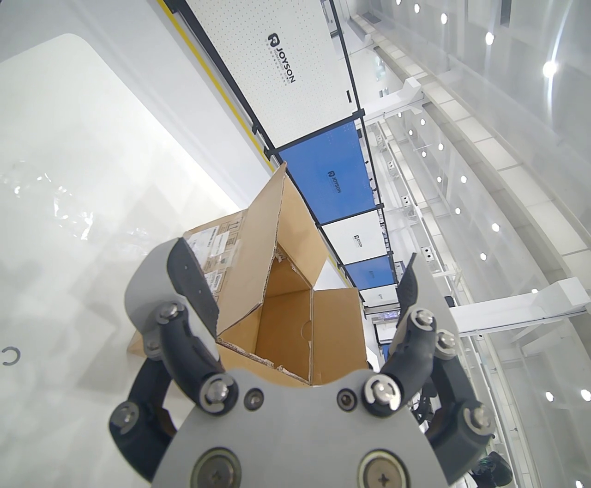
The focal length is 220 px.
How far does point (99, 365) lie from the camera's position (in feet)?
0.870

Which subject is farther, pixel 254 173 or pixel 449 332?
pixel 254 173

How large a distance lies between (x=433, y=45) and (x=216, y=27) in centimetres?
643.1

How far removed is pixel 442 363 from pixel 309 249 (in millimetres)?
501

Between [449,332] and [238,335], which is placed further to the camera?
[238,335]

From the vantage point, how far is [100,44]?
3.187 feet

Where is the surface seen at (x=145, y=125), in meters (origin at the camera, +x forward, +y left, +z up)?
(0.420, 0.311, 0.236)

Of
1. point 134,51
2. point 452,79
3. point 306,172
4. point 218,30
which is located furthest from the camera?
point 452,79

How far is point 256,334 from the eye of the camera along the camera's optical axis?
0.574 metres

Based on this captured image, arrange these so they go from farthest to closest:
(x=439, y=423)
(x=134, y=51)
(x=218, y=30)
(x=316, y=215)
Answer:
(x=316, y=215) → (x=218, y=30) → (x=134, y=51) → (x=439, y=423)

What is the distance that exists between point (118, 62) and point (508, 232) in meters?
6.561

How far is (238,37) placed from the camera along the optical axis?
175.0 centimetres

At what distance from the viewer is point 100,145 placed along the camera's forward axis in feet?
1.091

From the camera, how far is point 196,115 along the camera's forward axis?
1.573 m

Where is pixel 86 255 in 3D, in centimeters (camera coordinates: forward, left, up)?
(28.4, 29.4, -1.6)

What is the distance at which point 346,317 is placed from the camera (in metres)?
0.529

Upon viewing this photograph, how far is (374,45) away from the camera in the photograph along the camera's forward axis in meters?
6.255

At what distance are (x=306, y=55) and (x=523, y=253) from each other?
554.7cm

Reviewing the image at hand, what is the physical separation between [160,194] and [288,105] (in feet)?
7.190

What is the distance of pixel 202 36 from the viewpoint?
173.0 centimetres

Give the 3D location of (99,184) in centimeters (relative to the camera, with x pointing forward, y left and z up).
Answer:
(31.9, 30.9, 9.0)

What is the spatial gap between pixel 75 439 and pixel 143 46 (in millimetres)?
1884

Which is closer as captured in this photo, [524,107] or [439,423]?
[439,423]
